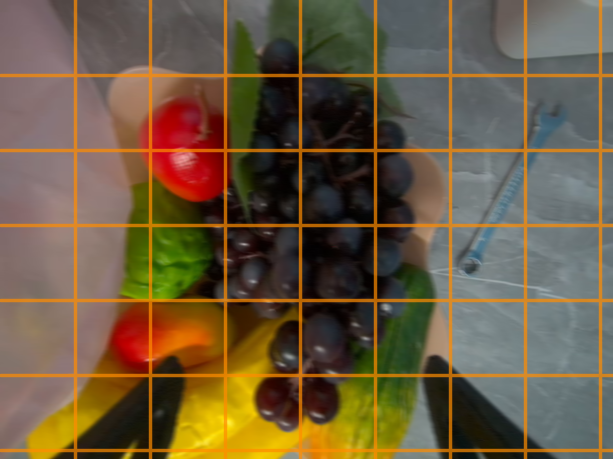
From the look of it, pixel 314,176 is 120 millimeters from the camera.
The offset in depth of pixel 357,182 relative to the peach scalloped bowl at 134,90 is -24 millimeters.
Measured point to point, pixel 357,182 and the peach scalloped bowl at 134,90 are 135 millimeters apart.
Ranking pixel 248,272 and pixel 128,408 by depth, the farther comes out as pixel 248,272.
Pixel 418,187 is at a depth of 139 millimeters.
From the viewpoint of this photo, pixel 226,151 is 120 millimeters away.
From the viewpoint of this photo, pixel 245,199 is 113 millimeters away.
